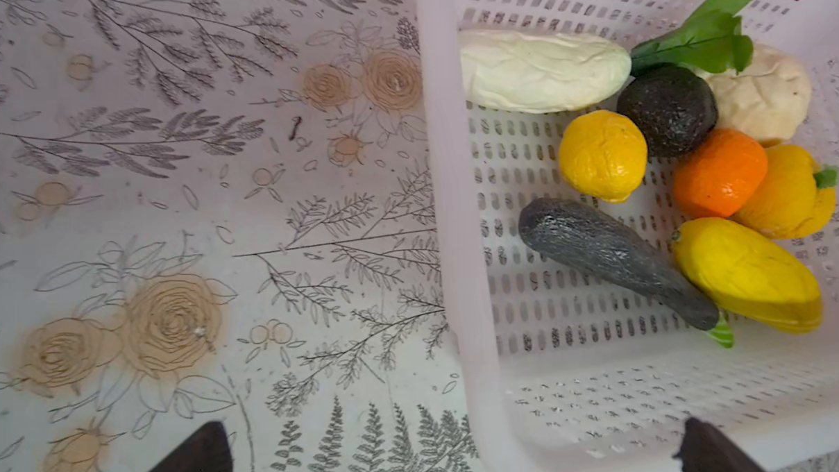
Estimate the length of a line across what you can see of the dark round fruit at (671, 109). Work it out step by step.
Real size ≈ 5.9 cm
Opposite edges: (644, 73), (698, 146)
Apparent size = sqrt((698 - 644)^2 + (146 - 73)^2) = 91 px
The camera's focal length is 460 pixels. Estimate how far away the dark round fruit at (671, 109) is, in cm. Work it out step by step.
Distance = focal length * real size / apparent size = 460 * 5.9 / 91 = 29.8 cm
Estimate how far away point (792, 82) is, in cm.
33.0
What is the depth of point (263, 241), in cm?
24.2
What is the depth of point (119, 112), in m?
0.236
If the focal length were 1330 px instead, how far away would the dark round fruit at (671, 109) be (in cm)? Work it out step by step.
Distance = focal length * real size / apparent size = 1330 * 5.9 / 91 = 86.2 cm
